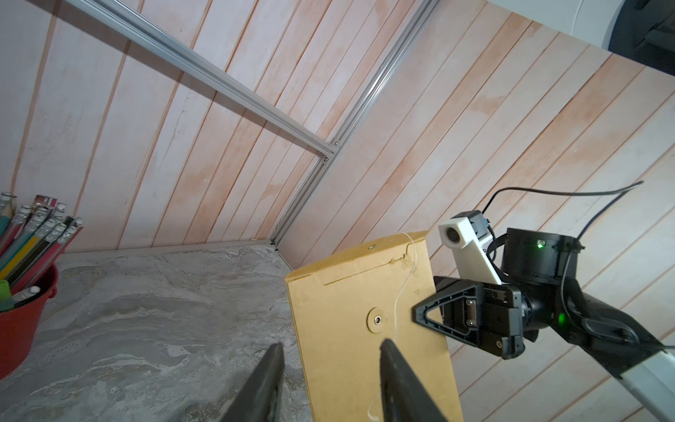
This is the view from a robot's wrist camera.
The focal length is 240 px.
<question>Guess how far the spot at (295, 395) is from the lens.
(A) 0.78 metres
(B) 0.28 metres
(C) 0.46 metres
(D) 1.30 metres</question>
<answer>C</answer>
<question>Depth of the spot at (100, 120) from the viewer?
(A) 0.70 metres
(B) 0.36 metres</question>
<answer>B</answer>
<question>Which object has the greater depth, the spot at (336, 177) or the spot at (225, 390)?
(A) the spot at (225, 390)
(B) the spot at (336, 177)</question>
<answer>B</answer>
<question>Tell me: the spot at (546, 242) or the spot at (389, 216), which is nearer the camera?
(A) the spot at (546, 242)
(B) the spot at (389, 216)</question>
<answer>A</answer>
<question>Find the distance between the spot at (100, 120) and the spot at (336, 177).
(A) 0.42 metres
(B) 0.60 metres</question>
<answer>B</answer>
